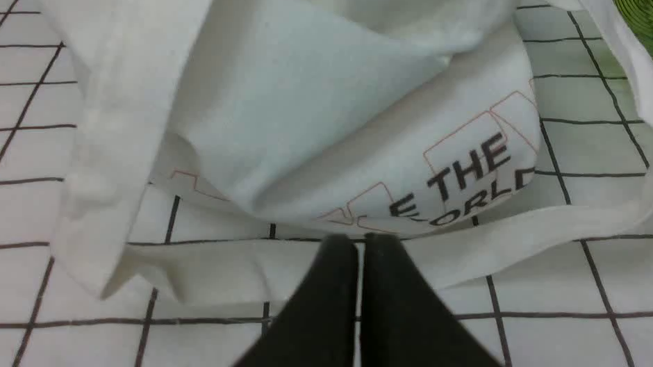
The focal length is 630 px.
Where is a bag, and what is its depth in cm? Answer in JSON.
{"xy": [306, 84], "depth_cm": 19.1}
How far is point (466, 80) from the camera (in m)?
0.235
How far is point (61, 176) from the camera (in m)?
0.315
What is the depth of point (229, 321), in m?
0.257
